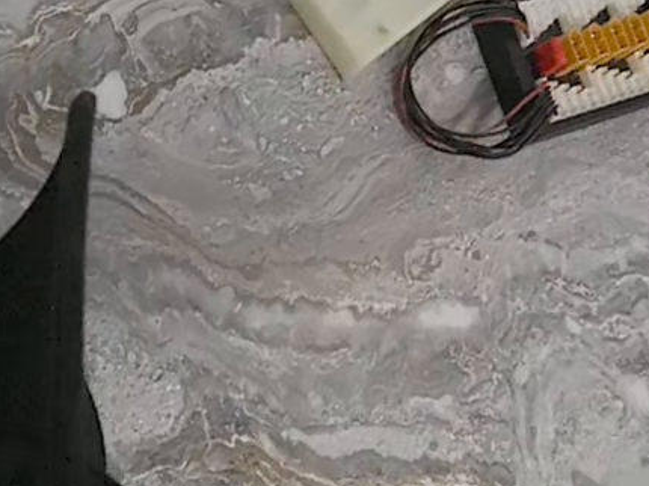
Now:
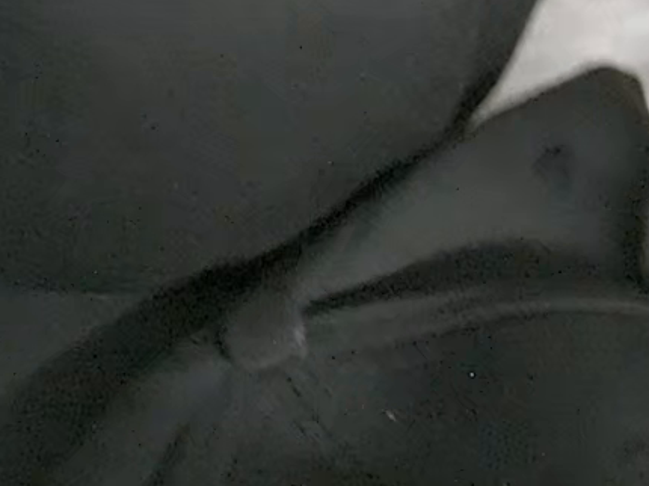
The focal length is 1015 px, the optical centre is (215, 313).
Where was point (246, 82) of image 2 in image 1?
out of view
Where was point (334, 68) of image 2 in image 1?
out of view
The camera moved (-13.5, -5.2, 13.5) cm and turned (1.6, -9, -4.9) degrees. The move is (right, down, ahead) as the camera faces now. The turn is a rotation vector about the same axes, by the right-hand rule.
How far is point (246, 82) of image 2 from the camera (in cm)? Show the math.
Same point in image 1: out of view, so can't triangulate
Estimated depth ≈ 17.2 cm
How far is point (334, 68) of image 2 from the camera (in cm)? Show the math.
Same point in image 1: out of view, so can't triangulate
Estimated depth ≈ 17.7 cm
